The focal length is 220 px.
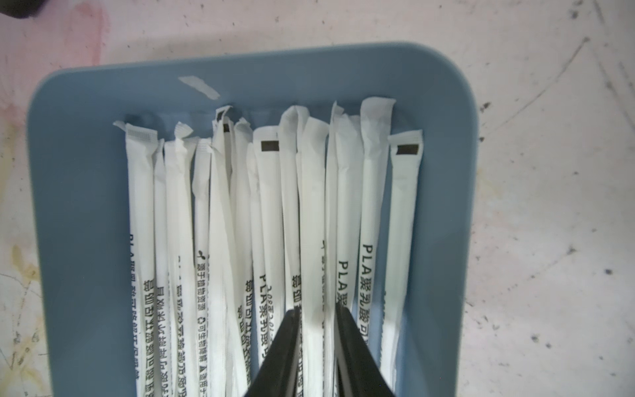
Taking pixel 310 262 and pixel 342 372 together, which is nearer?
pixel 342 372

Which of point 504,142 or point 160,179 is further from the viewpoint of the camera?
point 160,179

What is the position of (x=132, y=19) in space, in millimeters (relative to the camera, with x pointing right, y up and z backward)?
(-109, 99, -133)

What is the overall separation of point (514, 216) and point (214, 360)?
0.173 metres

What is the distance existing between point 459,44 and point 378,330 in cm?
13.9

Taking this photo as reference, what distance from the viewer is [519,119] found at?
0.103 meters

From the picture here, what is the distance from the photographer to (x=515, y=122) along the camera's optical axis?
0.104 m

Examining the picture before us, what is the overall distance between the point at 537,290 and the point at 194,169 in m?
0.182

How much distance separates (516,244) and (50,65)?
29.3 cm

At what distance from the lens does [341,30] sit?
0.111 metres

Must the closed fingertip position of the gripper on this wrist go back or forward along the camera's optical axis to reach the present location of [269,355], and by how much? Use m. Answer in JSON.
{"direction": "back", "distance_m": 0.027}

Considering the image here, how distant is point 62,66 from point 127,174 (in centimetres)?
8.3

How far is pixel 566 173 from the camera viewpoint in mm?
102

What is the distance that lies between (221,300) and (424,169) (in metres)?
0.124

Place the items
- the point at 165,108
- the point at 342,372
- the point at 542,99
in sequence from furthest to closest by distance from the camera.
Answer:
1. the point at 165,108
2. the point at 542,99
3. the point at 342,372

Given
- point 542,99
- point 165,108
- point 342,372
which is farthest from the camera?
point 165,108

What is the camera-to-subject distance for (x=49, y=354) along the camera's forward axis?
0.369 feet

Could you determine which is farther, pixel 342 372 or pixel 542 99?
pixel 542 99

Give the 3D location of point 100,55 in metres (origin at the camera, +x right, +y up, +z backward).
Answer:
(-0.133, 0.081, -0.138)

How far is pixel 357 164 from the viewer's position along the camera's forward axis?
0.112 meters

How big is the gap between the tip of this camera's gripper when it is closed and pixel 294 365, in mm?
19

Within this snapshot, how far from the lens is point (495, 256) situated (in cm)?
11.0

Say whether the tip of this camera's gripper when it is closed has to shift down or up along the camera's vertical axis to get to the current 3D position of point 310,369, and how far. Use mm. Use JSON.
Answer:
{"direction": "down", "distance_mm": 35}

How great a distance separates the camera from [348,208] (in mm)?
114

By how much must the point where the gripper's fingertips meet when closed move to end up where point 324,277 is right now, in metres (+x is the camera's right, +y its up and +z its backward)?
(0.005, 0.011, -0.021)

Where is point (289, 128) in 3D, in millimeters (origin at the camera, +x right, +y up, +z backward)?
(-12, 32, -114)

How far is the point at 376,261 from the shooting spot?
11.8cm
